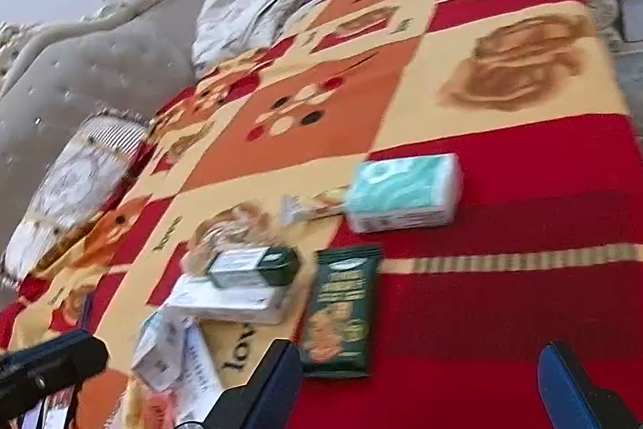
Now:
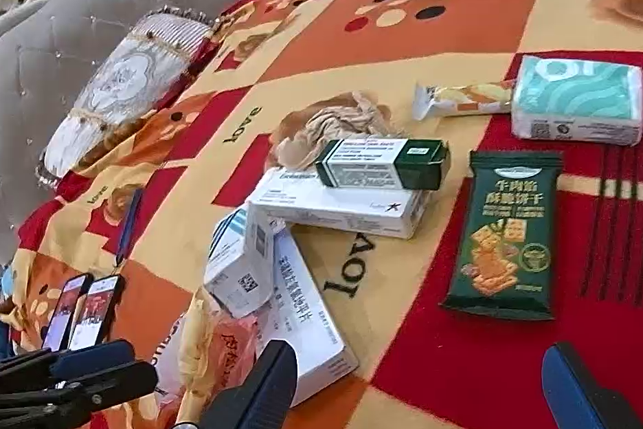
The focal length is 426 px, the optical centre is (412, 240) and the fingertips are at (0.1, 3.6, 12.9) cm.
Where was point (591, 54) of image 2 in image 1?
[425, 145]
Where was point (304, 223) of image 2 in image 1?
[206, 317]
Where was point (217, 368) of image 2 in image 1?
out of view
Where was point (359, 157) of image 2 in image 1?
[233, 266]
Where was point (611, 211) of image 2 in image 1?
[420, 285]
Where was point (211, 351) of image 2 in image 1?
[146, 418]
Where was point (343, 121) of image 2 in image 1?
[227, 234]
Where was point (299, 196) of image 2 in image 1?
[199, 298]
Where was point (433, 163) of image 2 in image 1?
[282, 266]
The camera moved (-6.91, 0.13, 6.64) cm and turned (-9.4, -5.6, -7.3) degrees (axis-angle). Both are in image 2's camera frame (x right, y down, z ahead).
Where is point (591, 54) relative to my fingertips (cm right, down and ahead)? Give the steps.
Match in image 1: (425, 145)
Lens distortion: too large to triangulate
Depth by eye ≈ 27.0 cm
Right of the camera ≈ 13.1 cm
Down from the camera ≈ -13.6 cm
Offset = (right, down, depth) - fingertips = (13.1, -13.6, 27.0) - (0.1, 3.6, 12.9) = (13.0, -17.2, 14.1) cm
Between the fingers? no
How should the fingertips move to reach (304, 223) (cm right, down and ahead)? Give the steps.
Match in image 1: (206, 317)
Lens distortion: too large to triangulate
Depth by eye ≈ 26.1 cm
Right of the camera ≈ -6.8 cm
Down from the camera ≈ -1.1 cm
Offset = (right, down, depth) - fingertips = (-6.8, -1.1, 26.1) - (0.1, 3.6, 12.9) = (-6.9, -4.7, 13.2) cm
Between the fingers? no
